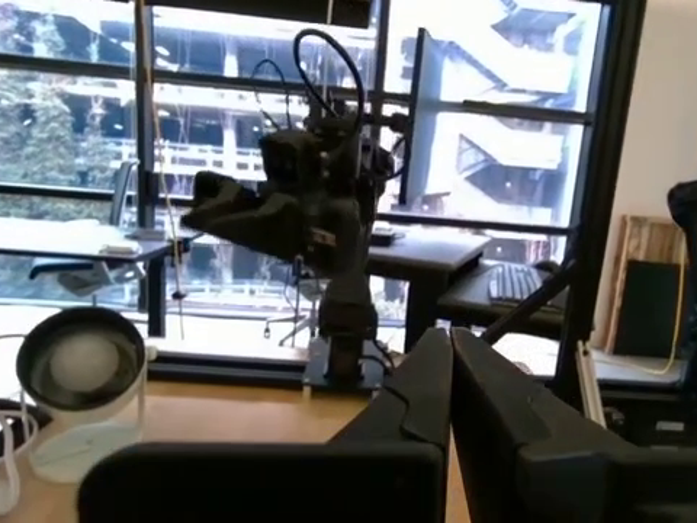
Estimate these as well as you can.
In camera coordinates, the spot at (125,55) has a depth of 2.9 meters.
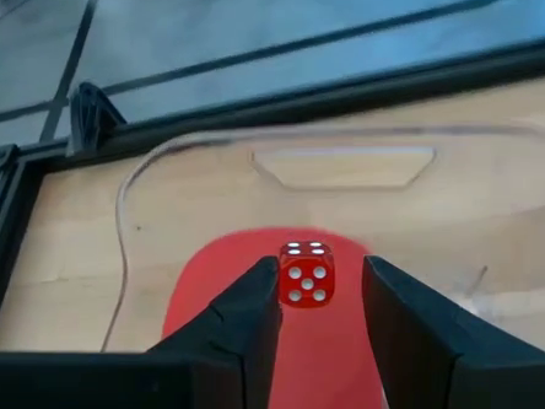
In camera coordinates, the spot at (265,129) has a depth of 0.3 meters.
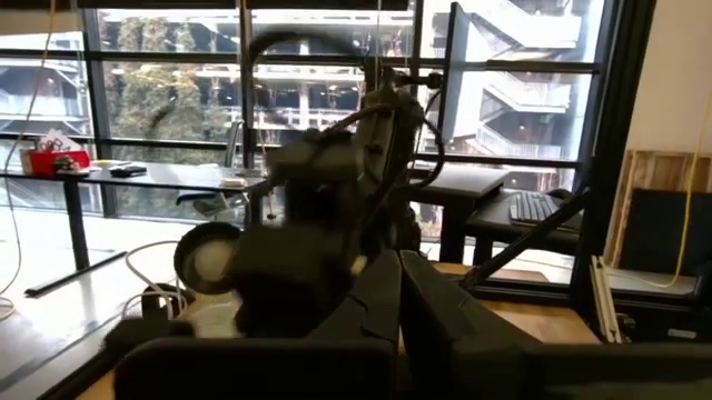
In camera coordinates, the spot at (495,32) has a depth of 2.8 meters.
